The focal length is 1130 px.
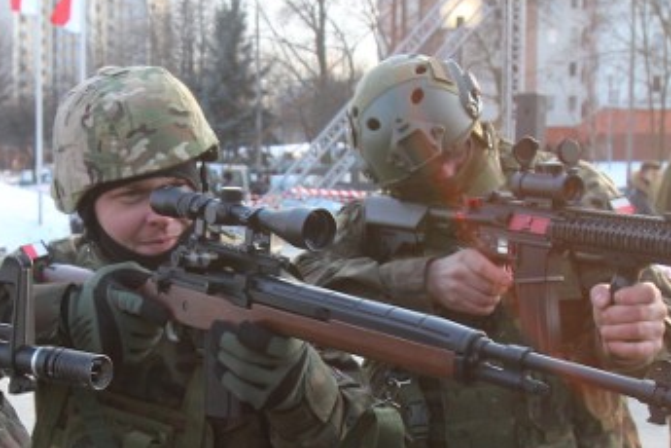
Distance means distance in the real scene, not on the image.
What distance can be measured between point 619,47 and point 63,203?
54.1 meters

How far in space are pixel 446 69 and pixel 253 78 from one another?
2880cm

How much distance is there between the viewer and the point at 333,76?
24.7 m

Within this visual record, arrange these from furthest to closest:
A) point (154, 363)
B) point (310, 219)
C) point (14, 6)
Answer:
point (14, 6)
point (154, 363)
point (310, 219)

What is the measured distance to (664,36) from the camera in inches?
1647

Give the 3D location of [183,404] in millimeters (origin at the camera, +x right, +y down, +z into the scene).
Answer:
(-335, 398, 2461)

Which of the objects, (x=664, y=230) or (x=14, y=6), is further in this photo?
(x=14, y=6)

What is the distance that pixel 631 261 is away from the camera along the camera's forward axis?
287cm

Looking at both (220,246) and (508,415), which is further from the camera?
(508,415)

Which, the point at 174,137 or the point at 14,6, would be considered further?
the point at 14,6

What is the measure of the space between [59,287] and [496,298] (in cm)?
111

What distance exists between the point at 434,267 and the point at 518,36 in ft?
48.1

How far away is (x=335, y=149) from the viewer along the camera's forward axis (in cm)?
2256

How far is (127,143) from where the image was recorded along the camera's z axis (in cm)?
271

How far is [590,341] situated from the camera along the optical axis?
9.80 ft

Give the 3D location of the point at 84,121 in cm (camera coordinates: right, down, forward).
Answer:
(-62, -25, 277)

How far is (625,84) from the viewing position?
197 ft

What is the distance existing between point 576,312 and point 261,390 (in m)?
1.12

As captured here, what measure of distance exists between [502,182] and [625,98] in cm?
6003

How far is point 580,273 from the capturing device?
9.76 feet

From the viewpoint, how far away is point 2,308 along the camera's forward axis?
5.50ft

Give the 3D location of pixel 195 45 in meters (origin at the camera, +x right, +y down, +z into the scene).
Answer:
(-4.56, -5.75, 36.74)

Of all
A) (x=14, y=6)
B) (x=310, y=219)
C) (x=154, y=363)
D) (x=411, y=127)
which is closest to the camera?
(x=310, y=219)
